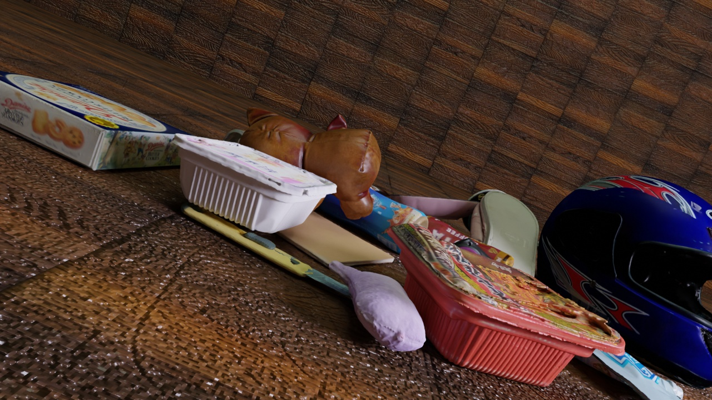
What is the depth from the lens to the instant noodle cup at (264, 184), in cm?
53.5
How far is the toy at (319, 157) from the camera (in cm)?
67.3
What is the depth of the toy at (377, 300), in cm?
40.6
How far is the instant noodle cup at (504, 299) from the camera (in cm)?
46.3
